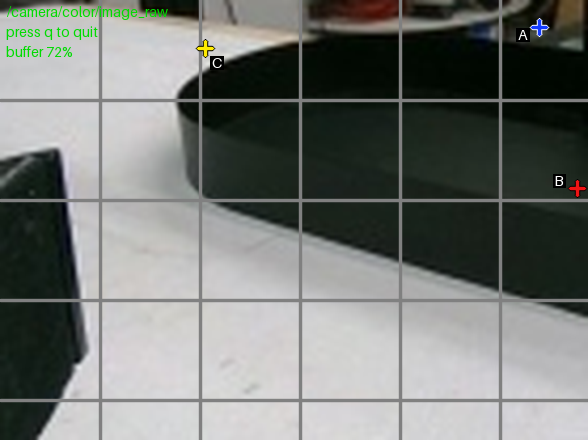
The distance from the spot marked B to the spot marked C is 0.31 meters.
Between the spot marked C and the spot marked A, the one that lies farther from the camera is the spot marked A.
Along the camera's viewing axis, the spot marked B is 0.33 meters out.
